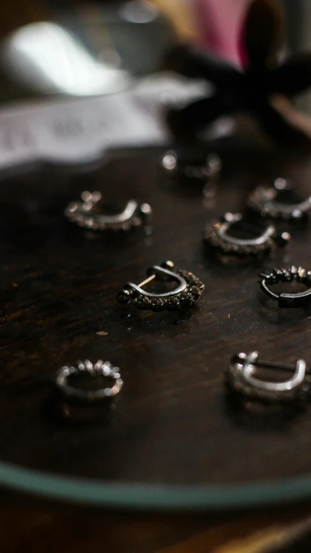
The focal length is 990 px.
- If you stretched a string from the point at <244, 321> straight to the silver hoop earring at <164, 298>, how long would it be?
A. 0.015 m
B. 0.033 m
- A. 0.015 m
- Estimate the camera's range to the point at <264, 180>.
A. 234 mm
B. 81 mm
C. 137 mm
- A. 234 mm
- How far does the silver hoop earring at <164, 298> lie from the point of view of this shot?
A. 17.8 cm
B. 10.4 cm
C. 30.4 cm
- A. 17.8 cm
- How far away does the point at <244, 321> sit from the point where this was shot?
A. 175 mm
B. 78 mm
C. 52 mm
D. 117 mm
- A. 175 mm
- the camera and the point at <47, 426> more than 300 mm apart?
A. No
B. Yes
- A. No
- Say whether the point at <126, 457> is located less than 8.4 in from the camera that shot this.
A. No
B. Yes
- B. Yes
